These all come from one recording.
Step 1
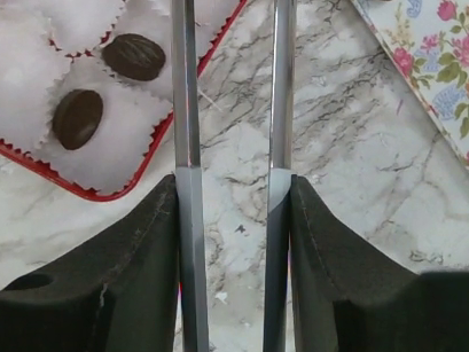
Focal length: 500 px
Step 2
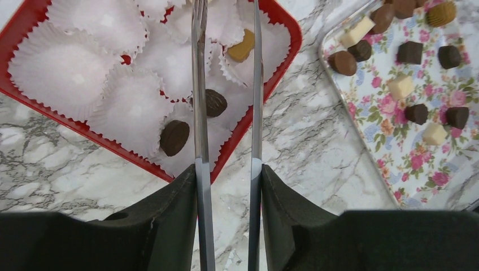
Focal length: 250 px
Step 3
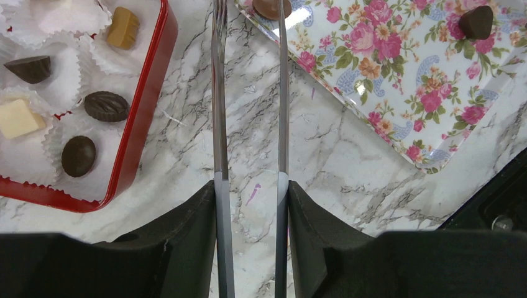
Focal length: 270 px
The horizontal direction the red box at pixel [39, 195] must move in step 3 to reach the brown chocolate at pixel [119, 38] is right.
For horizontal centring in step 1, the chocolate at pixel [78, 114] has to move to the right.
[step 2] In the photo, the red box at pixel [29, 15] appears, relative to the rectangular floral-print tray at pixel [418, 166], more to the left.
